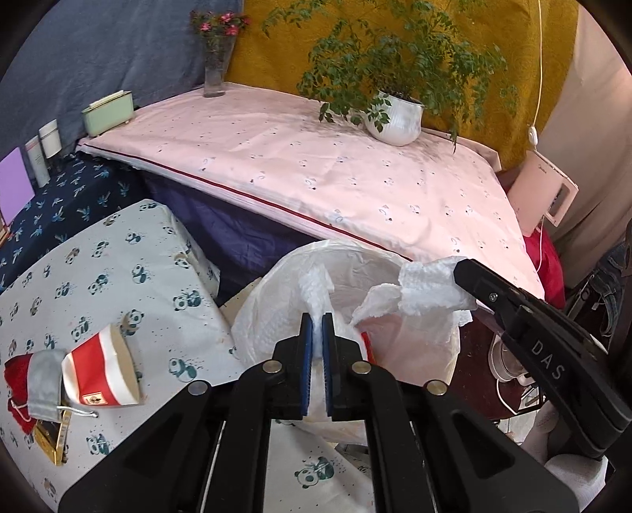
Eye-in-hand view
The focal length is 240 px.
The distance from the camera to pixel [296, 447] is 6.7 in.
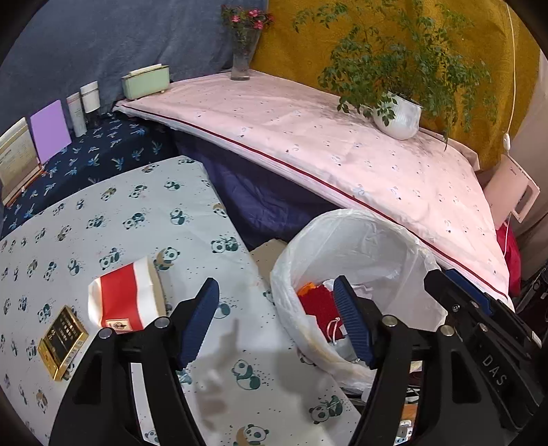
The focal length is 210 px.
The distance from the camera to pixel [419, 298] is 10.6 in.
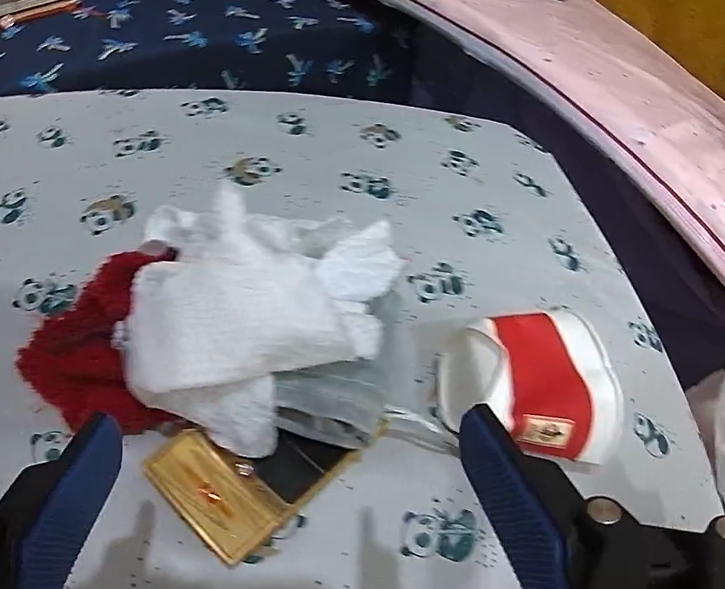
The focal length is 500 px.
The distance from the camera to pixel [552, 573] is 2.7 in.
